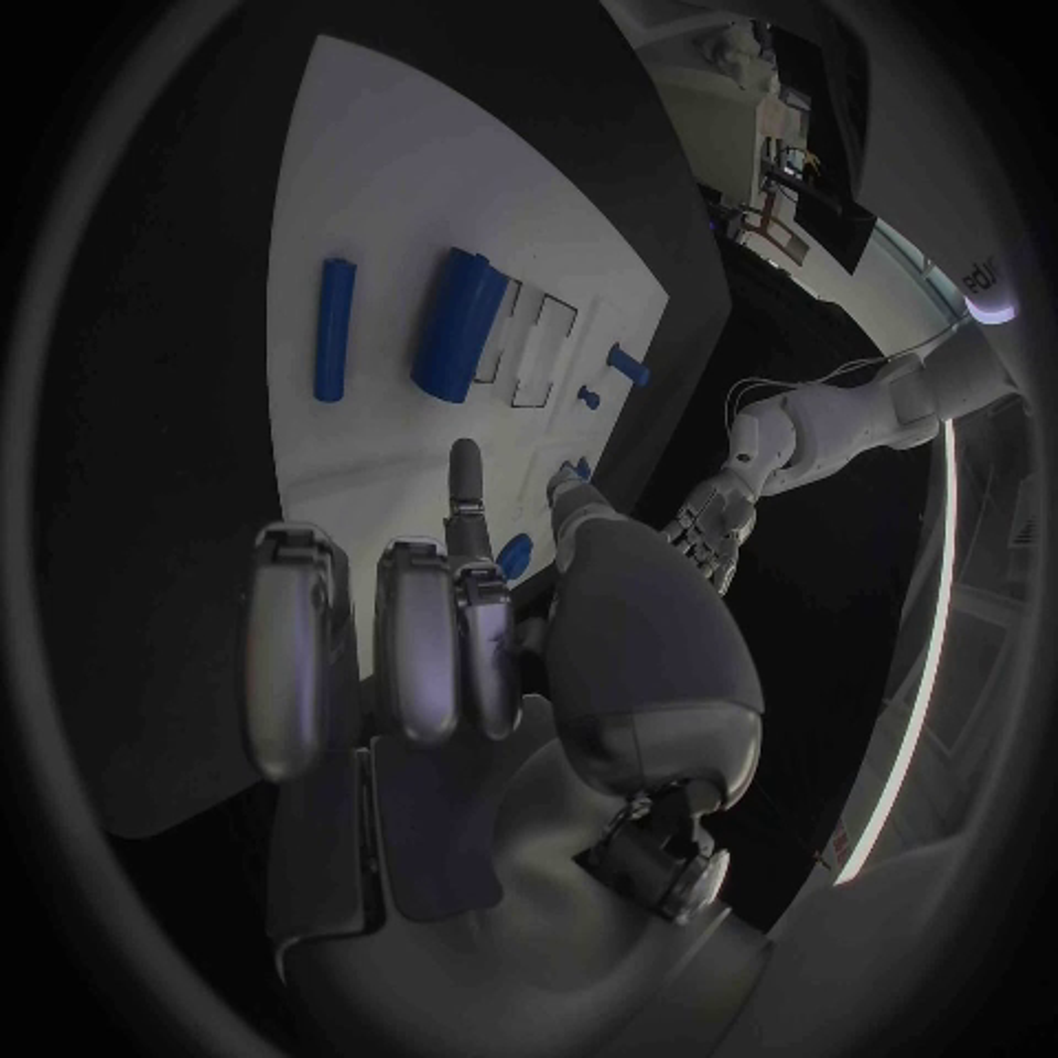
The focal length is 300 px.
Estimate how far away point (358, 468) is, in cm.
15.9
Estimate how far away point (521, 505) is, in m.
0.324
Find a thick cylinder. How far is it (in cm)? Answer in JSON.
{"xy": [457, 325], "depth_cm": 12.8}
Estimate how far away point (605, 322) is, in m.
0.240
